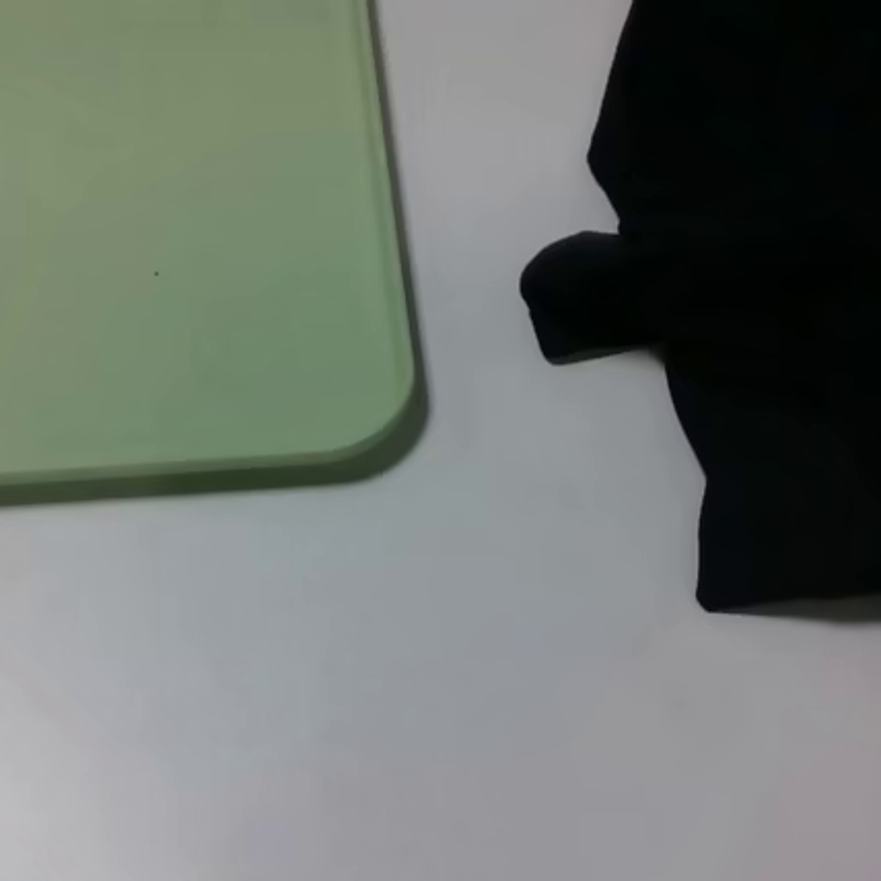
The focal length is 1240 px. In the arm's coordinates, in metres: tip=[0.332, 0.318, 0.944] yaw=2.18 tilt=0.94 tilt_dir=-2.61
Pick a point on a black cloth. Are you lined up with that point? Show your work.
Black cloth: pixel (820, 165)
Spot straight below the gripper: below the picture
Offset right in the picture ≈ 0.162 m
Offset up in the picture ≈ 0.280 m
Picture right, in the arm's axes = (cos(yaw), sin(yaw)) = (cos(2.18), sin(2.18)) = (-0.572, 0.820)
Picture up, in the arm's axes = (-sin(yaw), cos(yaw)) = (-0.820, -0.572)
Move = offset right × picture right + offset up × picture up = 0.162 × (-0.572, 0.820) + 0.280 × (-0.820, -0.572) = (-0.322, -0.027) m
Goal = tip + move = (0.332, 0.318) + (-0.322, -0.027) = (0.010, 0.291) m
Distance to move = √((-0.322)² + (-0.027)²) = 0.323 m
Lined up (within 0.02 m)? 0.323 ≥ 0.02, so no
